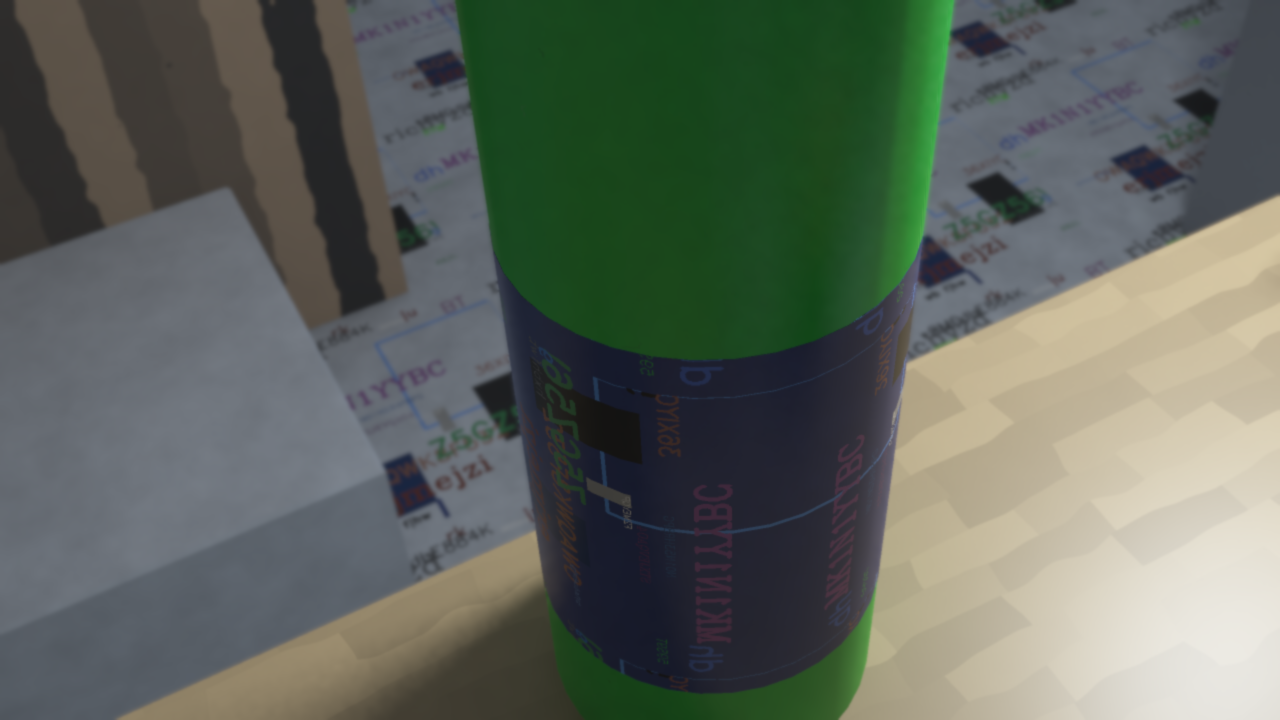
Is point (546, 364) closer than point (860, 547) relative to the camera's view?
Yes

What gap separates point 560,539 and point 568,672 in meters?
0.07

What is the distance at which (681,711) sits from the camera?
0.35m

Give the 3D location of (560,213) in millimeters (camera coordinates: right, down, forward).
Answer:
(-14, -25, 247)

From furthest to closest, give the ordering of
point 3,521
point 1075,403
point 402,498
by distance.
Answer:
point 402,498 > point 3,521 > point 1075,403

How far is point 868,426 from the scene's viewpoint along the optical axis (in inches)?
11.64

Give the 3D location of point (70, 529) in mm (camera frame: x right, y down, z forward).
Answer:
(-507, 151, 1278)

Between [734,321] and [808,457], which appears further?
[808,457]

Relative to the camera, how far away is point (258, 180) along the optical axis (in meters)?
1.62

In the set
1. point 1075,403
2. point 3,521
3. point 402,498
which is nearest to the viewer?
point 1075,403

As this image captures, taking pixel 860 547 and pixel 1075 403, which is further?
pixel 1075 403

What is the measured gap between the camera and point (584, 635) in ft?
1.15

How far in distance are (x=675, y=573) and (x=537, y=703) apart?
0.324 ft

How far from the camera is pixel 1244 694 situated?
0.38m

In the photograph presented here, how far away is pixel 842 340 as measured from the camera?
26.8 centimetres

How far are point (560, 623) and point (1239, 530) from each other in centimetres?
20.4

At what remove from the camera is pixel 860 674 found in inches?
15.11

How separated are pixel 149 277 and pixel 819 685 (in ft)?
4.24

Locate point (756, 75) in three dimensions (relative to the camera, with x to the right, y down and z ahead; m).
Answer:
(0.018, -0.043, 0.217)

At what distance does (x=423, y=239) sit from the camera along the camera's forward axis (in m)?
1.92

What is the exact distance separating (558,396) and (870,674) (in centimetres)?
15.3

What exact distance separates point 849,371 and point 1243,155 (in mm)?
1614

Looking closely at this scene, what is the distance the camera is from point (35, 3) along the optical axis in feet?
4.51
